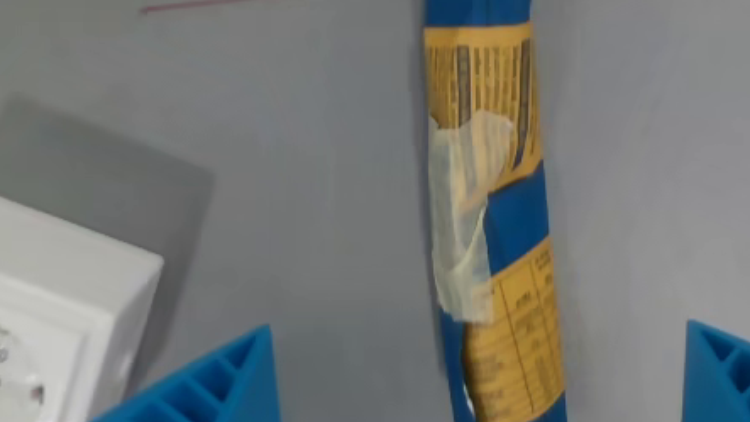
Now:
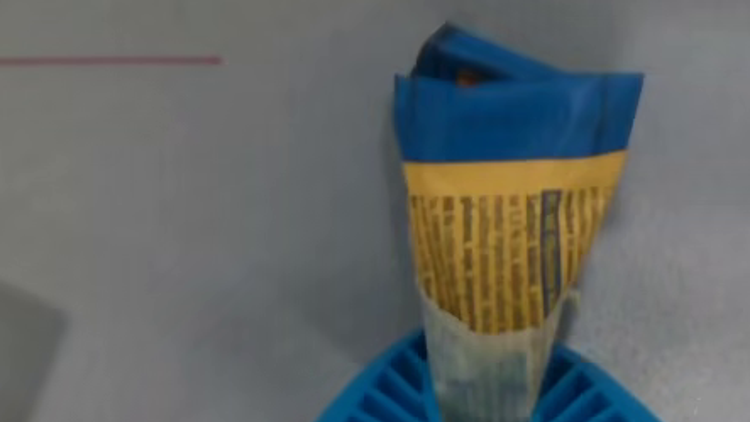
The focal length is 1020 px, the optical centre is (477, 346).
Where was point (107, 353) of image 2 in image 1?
[241, 198]
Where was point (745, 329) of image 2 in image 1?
[656, 141]
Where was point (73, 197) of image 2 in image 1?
[213, 93]
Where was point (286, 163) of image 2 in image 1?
[346, 57]
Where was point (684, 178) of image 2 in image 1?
[603, 41]
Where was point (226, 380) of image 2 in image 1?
[318, 210]
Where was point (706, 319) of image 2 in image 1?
[630, 136]
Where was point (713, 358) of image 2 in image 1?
[638, 164]
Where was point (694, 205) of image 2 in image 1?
[612, 58]
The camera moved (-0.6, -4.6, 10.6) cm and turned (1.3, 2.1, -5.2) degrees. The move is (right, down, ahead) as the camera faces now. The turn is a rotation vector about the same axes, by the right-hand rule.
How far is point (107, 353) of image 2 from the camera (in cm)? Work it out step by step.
In image 1: (241, 198)
Lens distortion: small
Corrected for the turn = (241, 198) rotated by (-1.3, -2.1, 5.2) degrees = (216, 198)
Shift in y = 198 - 353 = -155 px
Pixels from centre = 198 - 346 = -148 px
Depth = (focal length × move down - pixels from centre × move ahead) / shift = (1020 × (-4.6) - (-148) × 10.6) / (-155) = (-4692 - (-1568.8)) / (-155) = -3123.2 / (-155) = 20.1 cm
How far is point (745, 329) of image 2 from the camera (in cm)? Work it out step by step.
In image 1: (656, 141)
Lens distortion: small
Corrected for the turn = (656, 141) rotated by (-1.3, -2.1, 5.2) degrees = (634, 181)
Shift in y = 181 - 329 = -148 px
Pixels from centre = 181 - 346 = -165 px
Depth = (focal length × move down - pixels from centre × move ahead) / shift = (1020 × (-4.6) - (-165) × 10.6) / (-148) = (-4692 - (-1749)) / (-148) = -2943 / (-148) = 19.9 cm
